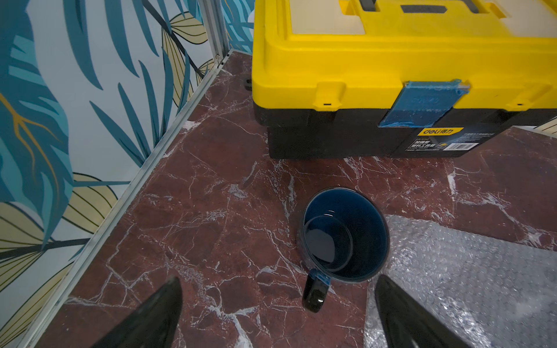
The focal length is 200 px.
Prompt: Measure how far the mug is from the gripper's fingertips.
Response: I'd put it at 20.1 cm.

Prompt: Do I correct left or right to get aligned with the bubble wrap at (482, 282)?
Response: Going by the photo, right.

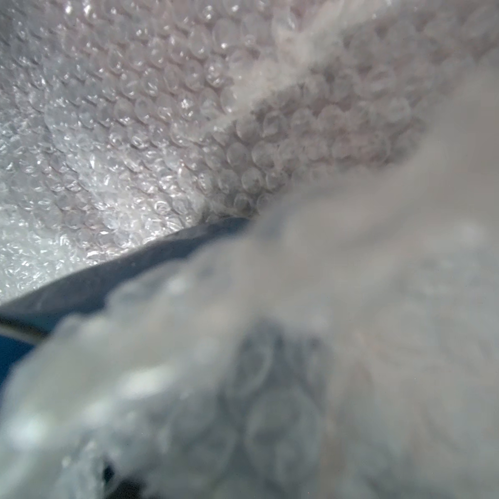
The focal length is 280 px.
Prompt: Measure how far the bubble wrap at (96, 137) is from the gripper's fingertips.
Response: I'd put it at 14.0 cm.

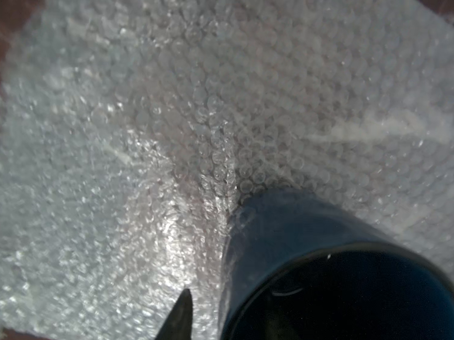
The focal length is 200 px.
Prompt: Measure how far the bubble wrap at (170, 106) is from the gripper's fingertips.
Response: I'd put it at 11.0 cm.

